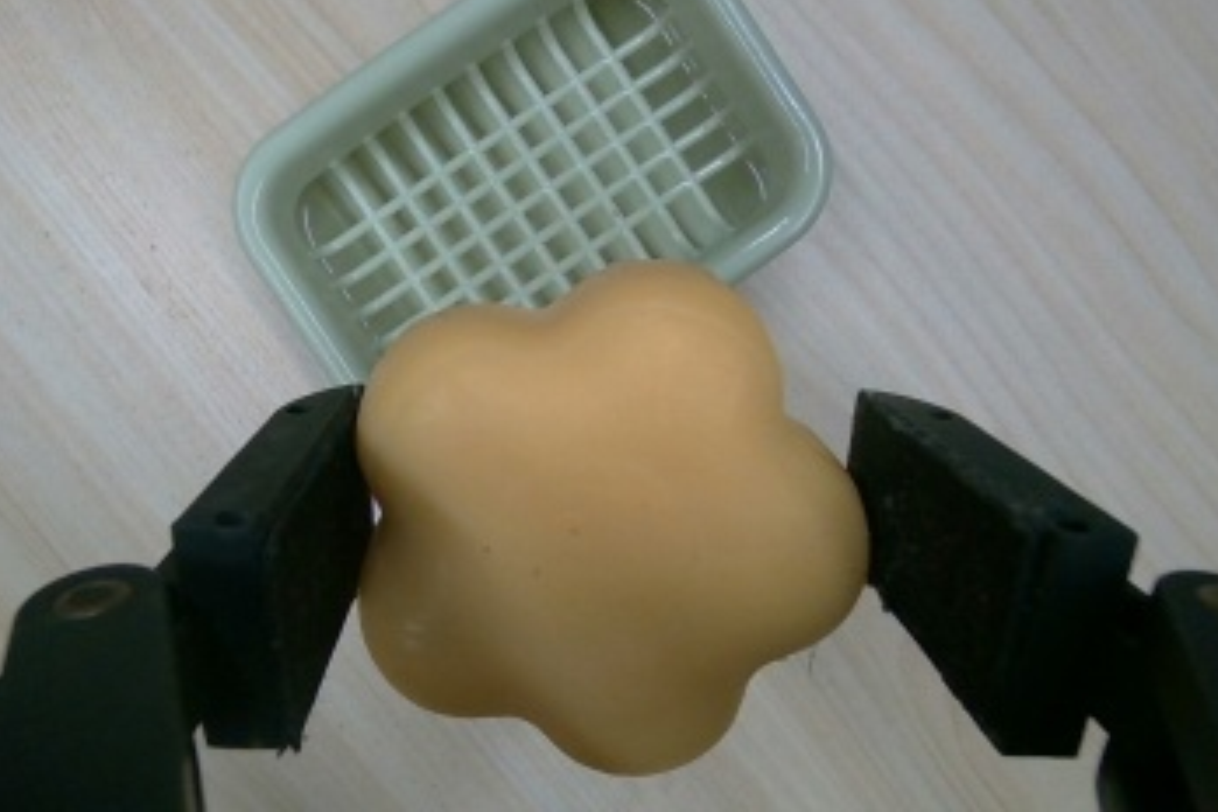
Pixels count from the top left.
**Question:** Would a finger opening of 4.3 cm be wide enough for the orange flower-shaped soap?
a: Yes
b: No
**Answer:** b

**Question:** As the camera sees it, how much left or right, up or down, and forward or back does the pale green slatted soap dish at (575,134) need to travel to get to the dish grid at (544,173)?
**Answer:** left: 1 cm, down: 1 cm and forward: 0 cm

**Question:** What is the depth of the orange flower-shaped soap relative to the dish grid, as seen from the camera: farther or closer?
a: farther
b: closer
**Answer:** b

